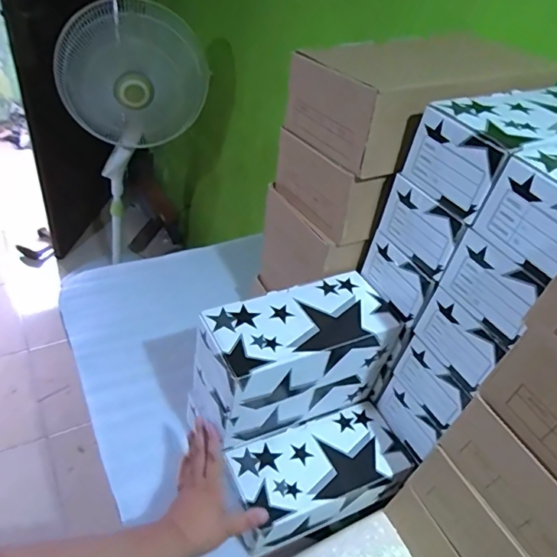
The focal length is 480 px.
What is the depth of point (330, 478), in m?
0.698
